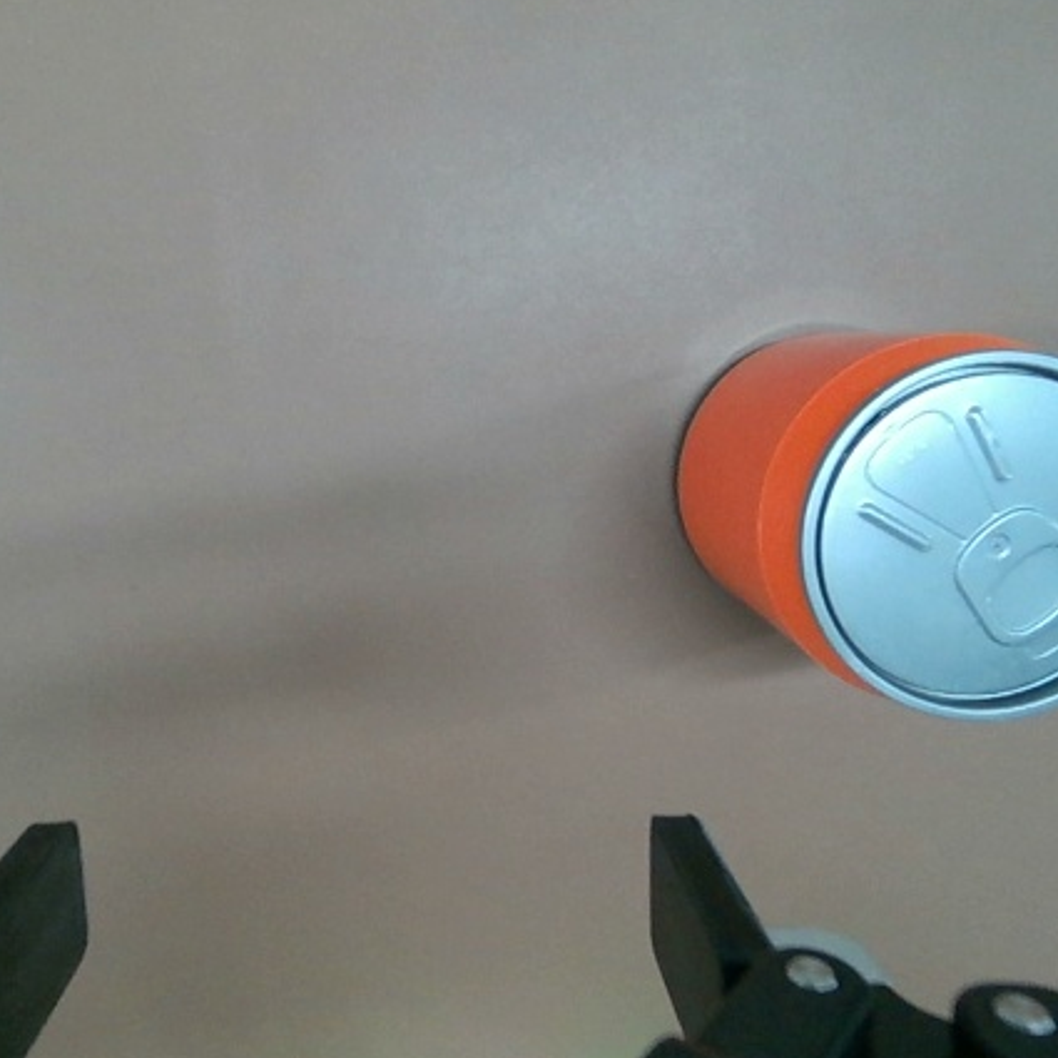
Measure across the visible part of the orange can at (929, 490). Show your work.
True size ~ 16.9 cm
Endpoints: (929, 334), (929, 710)
Size in the image = 710 - 334 = 376 px
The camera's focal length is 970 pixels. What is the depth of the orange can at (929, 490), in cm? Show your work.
Distance from the camera = focal length * true size / size in the image = 970 * 16.9 / 376 = 43.6 cm
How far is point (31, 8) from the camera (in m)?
0.59
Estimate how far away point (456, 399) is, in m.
0.62
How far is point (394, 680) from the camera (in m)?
0.65
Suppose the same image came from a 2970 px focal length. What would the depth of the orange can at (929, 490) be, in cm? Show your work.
Distance from the camera = focal length * true size / size in the image = 2970 * 16.9 / 376 = 133.5 cm
